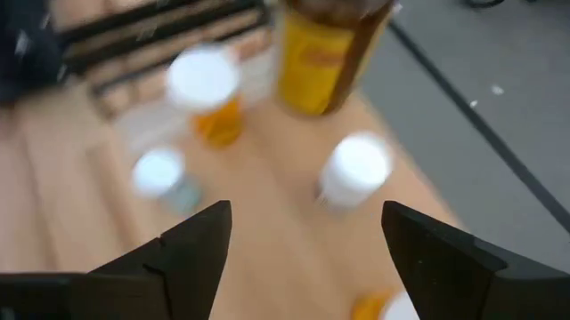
Moving the big yellow bottle located at <331, 27> horizontally to reach the orange white-capped vial located at <202, 76>: right or left? -> left
The orange white-capped vial located at <202, 76> is the goal: which vertical direction on screen gets the big yellow bottle located at <331, 27> there? -> down
